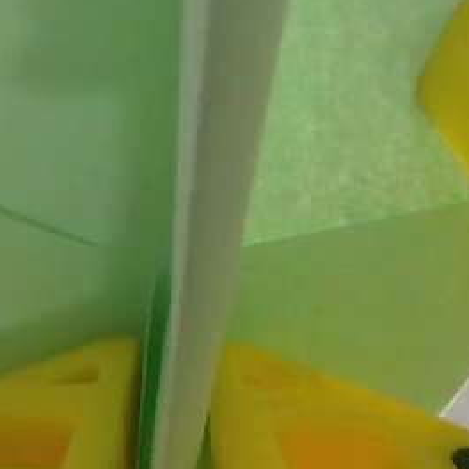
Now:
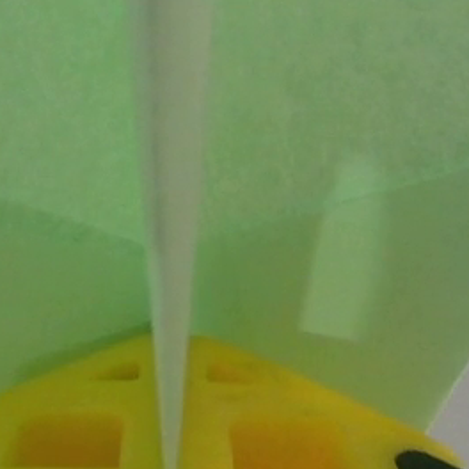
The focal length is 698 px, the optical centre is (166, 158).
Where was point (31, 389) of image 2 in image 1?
on the gripper
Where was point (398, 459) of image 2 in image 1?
on the gripper
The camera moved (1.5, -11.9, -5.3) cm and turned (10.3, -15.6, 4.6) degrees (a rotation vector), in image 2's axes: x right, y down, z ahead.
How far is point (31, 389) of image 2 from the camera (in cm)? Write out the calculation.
Match in image 1: it moves with the camera, so can't triangulate
Estimated depth ~ 7.4 cm
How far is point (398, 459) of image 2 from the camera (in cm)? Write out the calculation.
Match in image 1: it moves with the camera, so can't triangulate
Estimated depth ~ 6.2 cm
